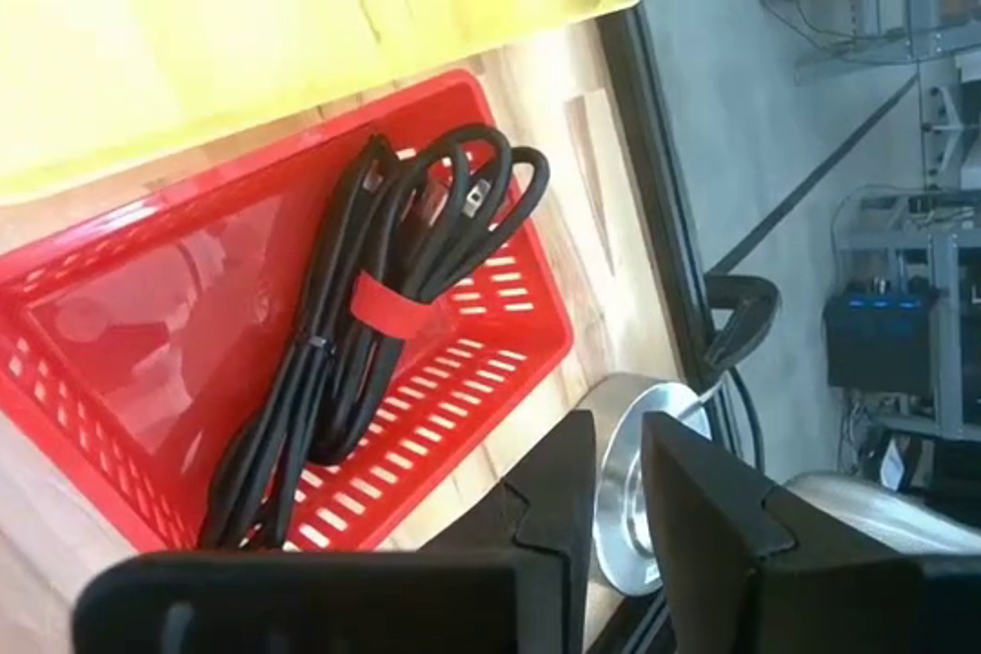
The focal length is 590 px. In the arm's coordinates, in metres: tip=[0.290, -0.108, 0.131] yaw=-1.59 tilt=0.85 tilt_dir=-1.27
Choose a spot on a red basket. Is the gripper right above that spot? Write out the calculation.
Red basket: pixel (138, 307)
Going straight down, the gripper lands at: (319, 354)
Gap right in the image ≈ -0.043 m
Gap up in the image ≈ 0.016 m
Image right, in the arm's axes = (cos(yaw), sin(yaw)) = (cos(-1.59), sin(-1.59)) = (-0.019, -1.000)
Image up, in the arm's axes = (-sin(yaw), cos(yaw)) = (1.000, -0.019)
Move = gap right · image right + gap up · image up = -0.043 · (-0.019, -1.000) + 0.016 · (1.000, -0.019) = (0.017, 0.043) m
Goal = tip + move = (0.290, -0.108) + (0.017, 0.043) = (0.307, -0.065) m
Length of the move = √(0.017² + 0.043²) = 0.046 m
Lined up (within 0.02 m)? 0.046 ≥ 0.02, so no
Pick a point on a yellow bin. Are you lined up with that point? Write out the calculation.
Yellow bin: pixel (122, 80)
Going straight down, the gripper lands at: (319, 354)
Gap right in the image ≈ -0.043 m
Gap up in the image ≈ 0.083 m
Image right, in the arm's axes = (cos(yaw), sin(yaw)) = (cos(-1.59), sin(-1.59)) = (-0.019, -1.000)
Image up, in the arm's axes = (-sin(yaw), cos(yaw)) = (1.000, -0.019)
Move = gap right · image right + gap up · image up = -0.043 · (-0.019, -1.000) + 0.083 · (1.000, -0.019) = (0.084, 0.041) m
Goal = tip + move = (0.290, -0.108) + (0.084, 0.041) = (0.374, -0.067) m
Length of the move = √(0.084² + 0.041²) = 0.093 m
Lined up (within 0.02 m)? 0.093 ≥ 0.02, so no
